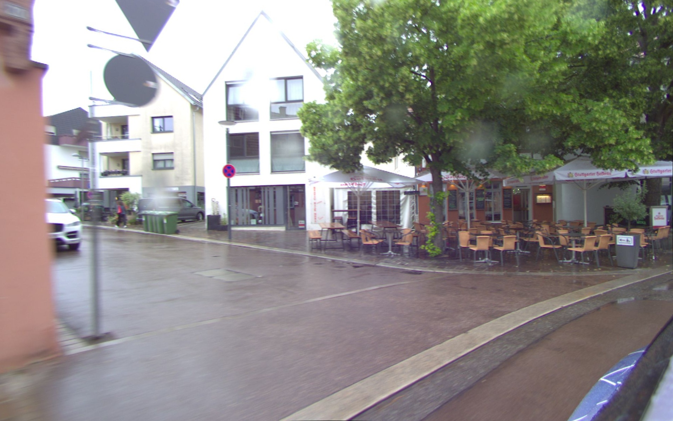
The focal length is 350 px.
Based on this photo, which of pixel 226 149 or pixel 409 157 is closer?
pixel 409 157

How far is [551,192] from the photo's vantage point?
16.7 m

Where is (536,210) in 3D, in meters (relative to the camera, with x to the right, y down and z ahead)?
(9.88, 0.20, 16.85)

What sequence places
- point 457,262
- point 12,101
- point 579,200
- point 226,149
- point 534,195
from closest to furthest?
1. point 12,101
2. point 457,262
3. point 534,195
4. point 226,149
5. point 579,200

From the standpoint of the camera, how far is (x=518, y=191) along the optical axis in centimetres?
1975

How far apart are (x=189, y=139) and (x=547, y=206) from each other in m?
24.5

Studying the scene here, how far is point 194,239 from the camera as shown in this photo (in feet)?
49.2

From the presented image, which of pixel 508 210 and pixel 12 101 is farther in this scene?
pixel 508 210

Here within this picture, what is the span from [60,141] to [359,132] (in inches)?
1900

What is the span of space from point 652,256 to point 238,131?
17.5 meters

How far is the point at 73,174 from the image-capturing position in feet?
148

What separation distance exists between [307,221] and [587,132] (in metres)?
12.6

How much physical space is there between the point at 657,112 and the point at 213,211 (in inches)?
758

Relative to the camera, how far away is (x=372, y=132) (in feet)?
31.5

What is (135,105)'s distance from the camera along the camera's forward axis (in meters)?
4.02

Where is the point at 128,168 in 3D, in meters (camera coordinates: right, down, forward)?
(-17.95, -3.22, 30.64)

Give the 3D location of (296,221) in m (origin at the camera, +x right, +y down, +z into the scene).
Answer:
(-2.14, 0.88, 21.11)

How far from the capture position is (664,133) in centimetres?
1199

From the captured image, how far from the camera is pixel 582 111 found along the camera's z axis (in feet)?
27.7

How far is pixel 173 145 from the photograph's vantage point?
89.7 ft

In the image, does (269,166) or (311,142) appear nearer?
(311,142)

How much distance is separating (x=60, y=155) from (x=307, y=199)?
4211 cm

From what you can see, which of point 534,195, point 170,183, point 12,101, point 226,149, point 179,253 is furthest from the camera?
point 170,183
